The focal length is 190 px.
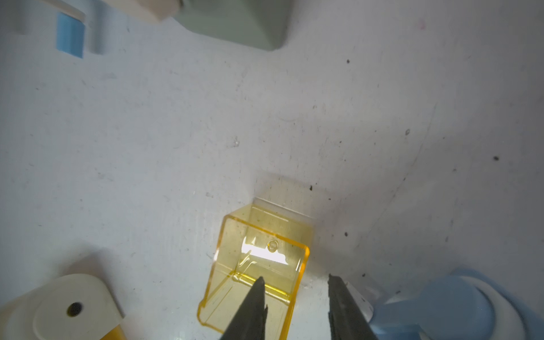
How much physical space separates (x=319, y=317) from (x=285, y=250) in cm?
4.7

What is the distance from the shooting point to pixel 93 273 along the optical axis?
159mm

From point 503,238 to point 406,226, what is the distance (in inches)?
1.77

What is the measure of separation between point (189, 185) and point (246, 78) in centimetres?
7.3

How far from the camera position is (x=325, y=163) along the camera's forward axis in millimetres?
107

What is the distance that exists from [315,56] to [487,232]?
122 millimetres

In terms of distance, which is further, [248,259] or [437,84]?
[248,259]

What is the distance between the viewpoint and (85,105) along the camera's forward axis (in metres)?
0.14

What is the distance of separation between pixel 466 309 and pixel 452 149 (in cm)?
6.7

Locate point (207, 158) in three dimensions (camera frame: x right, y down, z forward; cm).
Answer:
(-4.0, -0.7, 12.4)

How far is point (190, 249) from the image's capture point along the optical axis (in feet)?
0.44

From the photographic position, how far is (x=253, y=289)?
0.267 feet

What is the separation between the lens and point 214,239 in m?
0.13

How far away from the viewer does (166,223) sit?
0.14 metres

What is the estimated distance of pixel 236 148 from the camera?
11.8 cm

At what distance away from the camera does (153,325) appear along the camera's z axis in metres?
0.15

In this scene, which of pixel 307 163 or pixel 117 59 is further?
pixel 117 59

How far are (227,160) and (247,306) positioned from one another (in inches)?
2.94

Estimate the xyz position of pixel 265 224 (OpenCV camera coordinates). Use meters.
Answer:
(-0.004, 0.032, 0.120)

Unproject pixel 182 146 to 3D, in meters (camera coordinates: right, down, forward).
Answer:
(-0.057, -0.014, 0.127)
